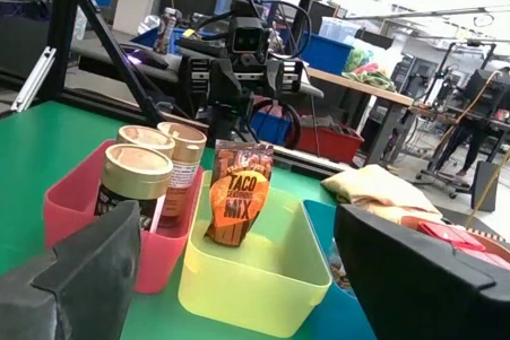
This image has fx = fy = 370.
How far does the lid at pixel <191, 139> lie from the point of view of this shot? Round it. 44 centimetres
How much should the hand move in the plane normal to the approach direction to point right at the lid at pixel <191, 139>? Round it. left 3 centimetres, down 8 centimetres
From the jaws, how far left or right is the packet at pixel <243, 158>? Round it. right 3 centimetres
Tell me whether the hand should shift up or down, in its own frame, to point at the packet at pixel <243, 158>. down
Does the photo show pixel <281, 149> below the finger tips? no
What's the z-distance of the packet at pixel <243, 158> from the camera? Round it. 39 centimetres
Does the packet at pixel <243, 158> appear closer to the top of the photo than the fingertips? yes
